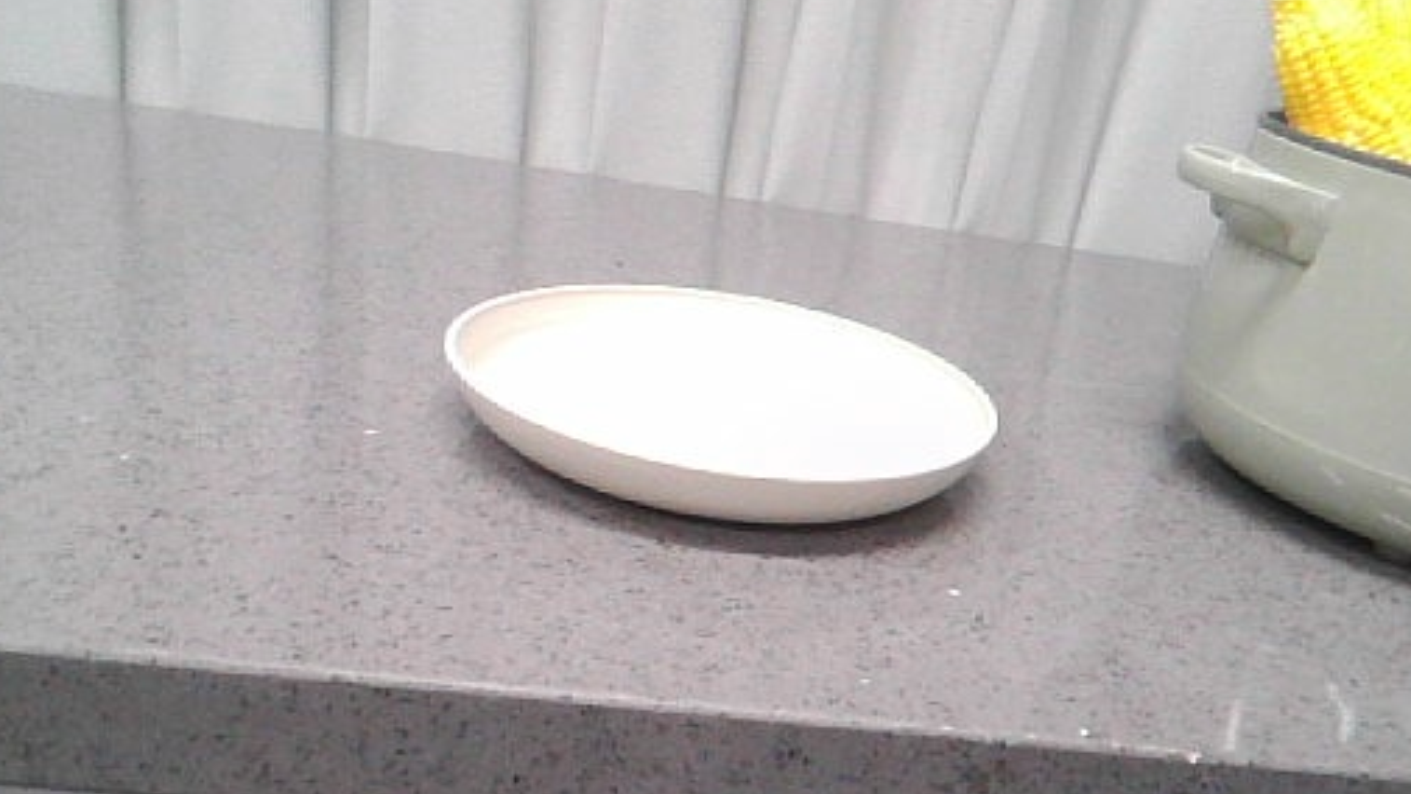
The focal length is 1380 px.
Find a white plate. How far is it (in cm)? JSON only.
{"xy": [716, 403], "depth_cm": 52.4}
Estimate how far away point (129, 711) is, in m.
0.331
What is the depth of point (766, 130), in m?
0.910
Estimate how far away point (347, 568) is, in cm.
37.8
